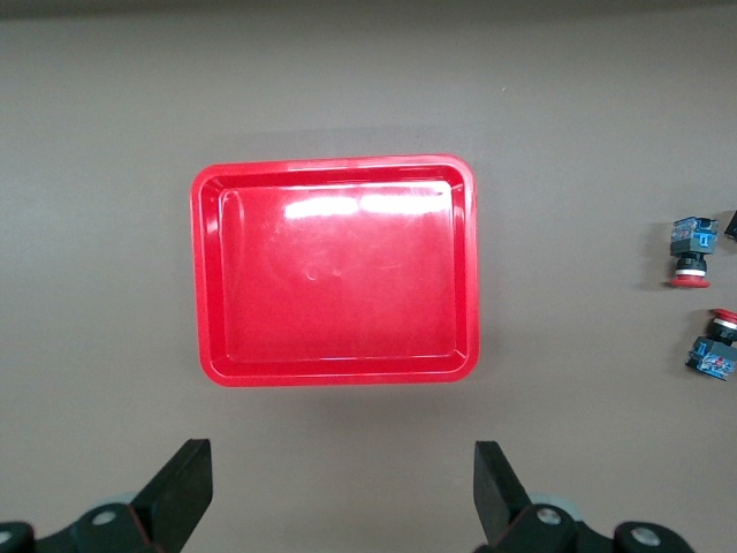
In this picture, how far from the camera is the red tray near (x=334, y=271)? 54.8 cm
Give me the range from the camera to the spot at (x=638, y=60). 52.2 cm
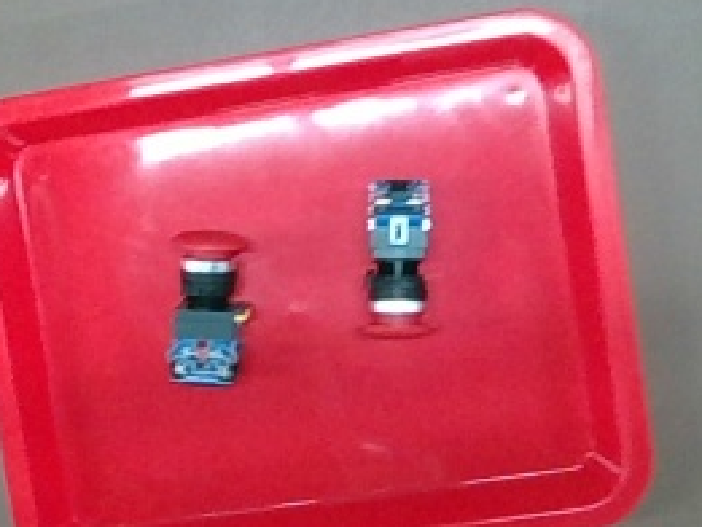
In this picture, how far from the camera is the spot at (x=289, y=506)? 56.9 cm
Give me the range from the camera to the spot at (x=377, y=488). 56.8 cm
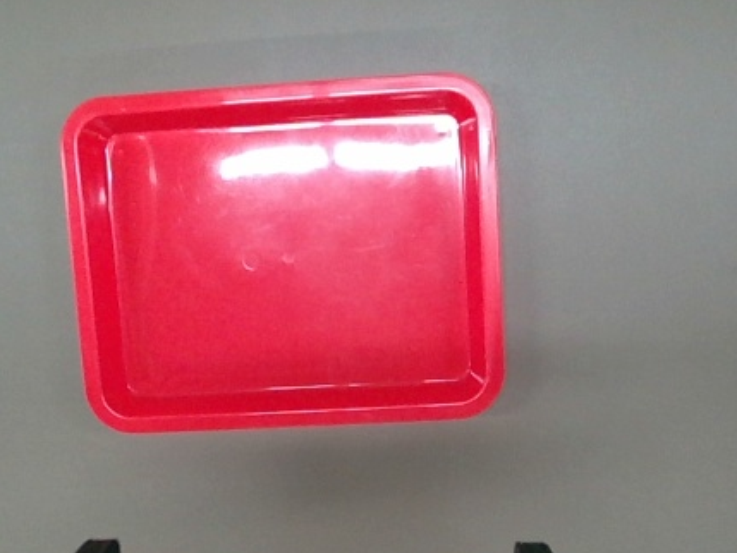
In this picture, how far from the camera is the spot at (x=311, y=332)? 54.5 cm
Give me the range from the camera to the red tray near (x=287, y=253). 54.1 cm
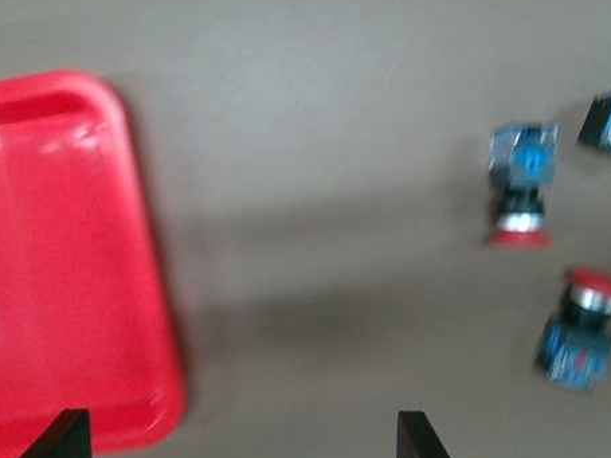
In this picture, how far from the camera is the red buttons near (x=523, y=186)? 34.4 cm
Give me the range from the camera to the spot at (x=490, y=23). 35.8 cm
